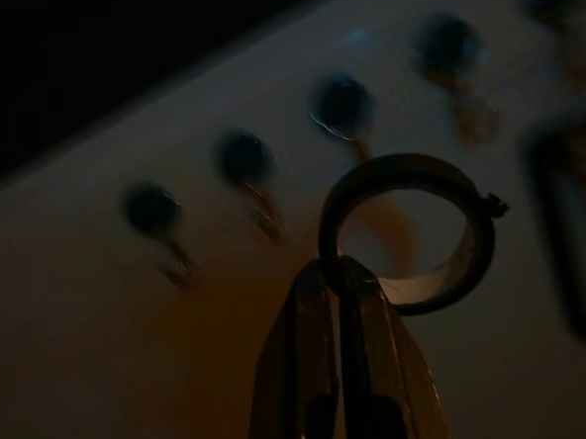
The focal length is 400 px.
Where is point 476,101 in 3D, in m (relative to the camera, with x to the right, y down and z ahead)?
(0.071, -0.046, 0.152)

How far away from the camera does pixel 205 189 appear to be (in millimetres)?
164

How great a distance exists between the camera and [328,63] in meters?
0.153

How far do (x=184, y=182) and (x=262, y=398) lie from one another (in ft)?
0.369

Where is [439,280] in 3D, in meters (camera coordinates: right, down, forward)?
(0.040, 0.016, 0.105)

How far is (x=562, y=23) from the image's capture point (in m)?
0.147

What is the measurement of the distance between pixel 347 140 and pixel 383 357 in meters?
0.101

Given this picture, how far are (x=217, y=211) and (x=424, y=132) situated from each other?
0.290 ft

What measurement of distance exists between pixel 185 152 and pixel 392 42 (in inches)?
3.65

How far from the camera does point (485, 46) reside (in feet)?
0.490

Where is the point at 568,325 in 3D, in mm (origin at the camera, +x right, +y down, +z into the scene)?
(119, 46, 166)

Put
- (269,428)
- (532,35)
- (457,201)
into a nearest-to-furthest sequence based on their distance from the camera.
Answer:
(269,428), (457,201), (532,35)

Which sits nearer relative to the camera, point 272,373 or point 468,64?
point 272,373

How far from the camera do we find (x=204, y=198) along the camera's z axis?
16.4 cm

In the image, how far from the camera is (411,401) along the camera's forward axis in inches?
2.61

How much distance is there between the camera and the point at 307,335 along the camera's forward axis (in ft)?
0.255

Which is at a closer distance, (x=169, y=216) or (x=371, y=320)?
(x=371, y=320)

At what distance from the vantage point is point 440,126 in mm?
153

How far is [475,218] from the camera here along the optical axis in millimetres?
90

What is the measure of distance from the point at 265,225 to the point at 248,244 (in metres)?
0.010

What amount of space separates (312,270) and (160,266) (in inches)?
3.66

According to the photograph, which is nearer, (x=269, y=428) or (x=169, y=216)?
(x=269, y=428)

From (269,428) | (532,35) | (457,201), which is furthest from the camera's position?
(532,35)
